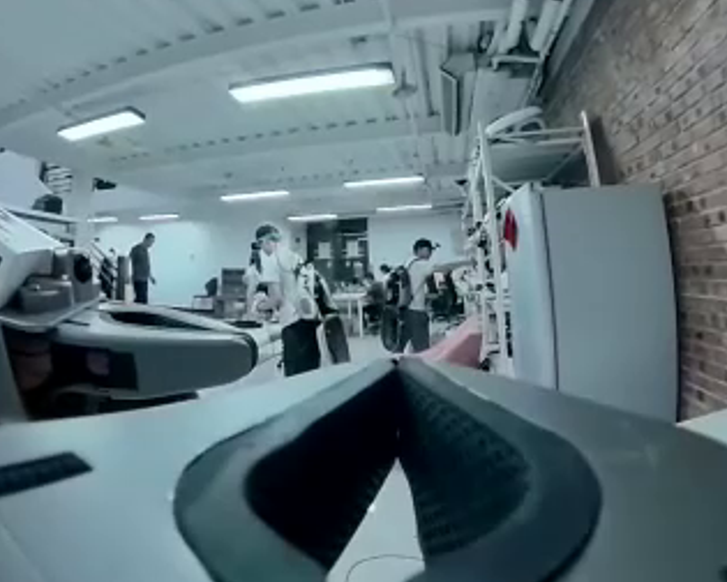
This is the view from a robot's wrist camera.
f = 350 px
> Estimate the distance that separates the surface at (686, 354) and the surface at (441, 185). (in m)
About 3.241 meters.
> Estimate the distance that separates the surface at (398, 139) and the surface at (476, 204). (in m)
About 1.474 meters.
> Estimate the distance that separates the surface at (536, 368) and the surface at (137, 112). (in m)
About 3.325 meters.
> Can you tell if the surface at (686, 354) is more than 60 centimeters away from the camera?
Yes.
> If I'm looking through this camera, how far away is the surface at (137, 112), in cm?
About 242.1 centimeters.
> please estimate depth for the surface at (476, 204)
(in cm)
About 249.5 centimeters.
